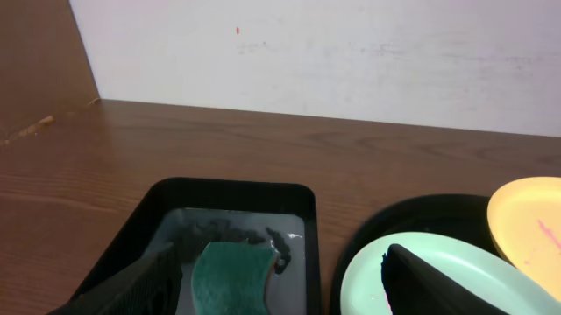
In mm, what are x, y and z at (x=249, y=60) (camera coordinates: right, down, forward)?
(-67, -194, 566)

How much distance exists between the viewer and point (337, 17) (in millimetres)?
504

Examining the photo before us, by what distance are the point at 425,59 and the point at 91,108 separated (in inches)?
27.34

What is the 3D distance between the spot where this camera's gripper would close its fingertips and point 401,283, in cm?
3.8

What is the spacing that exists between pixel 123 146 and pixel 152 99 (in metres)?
0.20

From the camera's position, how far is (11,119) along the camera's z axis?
0.49 meters

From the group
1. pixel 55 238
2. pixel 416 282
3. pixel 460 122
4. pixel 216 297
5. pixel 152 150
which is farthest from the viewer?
pixel 460 122

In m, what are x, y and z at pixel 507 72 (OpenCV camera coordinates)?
(0.408, -0.156, 0.510)

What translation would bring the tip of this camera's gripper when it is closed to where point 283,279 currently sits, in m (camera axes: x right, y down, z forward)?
(0.002, 0.084, 0.178)

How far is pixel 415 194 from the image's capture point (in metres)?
0.40

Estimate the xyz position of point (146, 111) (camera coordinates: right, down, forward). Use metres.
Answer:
(-0.295, -0.101, 0.615)

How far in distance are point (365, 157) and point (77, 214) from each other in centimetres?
41.6

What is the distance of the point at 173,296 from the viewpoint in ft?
0.31

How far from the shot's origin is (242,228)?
0.33m

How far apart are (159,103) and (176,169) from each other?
29.0cm

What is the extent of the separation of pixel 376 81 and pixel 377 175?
21.4 centimetres

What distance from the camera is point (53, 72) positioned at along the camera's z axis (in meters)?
0.55

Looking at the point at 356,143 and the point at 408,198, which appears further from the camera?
the point at 356,143

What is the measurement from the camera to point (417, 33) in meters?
0.50

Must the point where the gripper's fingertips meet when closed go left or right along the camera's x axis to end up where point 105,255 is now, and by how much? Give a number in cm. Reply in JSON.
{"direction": "left", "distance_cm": 15.5}

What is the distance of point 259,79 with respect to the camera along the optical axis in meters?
0.58

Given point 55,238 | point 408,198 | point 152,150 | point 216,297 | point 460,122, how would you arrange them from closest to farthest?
point 216,297 → point 55,238 → point 408,198 → point 152,150 → point 460,122

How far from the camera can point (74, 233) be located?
0.32 m

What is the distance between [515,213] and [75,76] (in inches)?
31.57

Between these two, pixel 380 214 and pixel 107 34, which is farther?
pixel 107 34

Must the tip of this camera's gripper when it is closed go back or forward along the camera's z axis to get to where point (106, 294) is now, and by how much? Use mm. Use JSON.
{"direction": "back", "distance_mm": 35}

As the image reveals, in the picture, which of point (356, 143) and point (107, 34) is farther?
point (107, 34)
